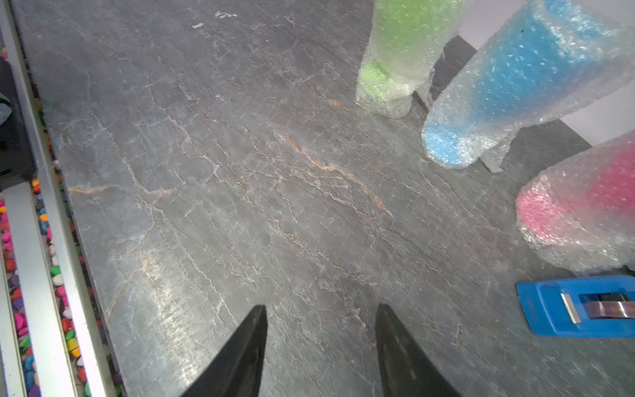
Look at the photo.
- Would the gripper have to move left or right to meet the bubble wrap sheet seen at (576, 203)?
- Right.
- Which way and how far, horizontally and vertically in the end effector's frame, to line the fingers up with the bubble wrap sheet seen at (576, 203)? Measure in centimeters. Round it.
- 30 centimeters to the right, 4 centimeters down.
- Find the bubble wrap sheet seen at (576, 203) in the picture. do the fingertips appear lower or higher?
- Lower.
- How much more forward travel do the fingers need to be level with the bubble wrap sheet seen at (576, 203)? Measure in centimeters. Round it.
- 17 centimeters.
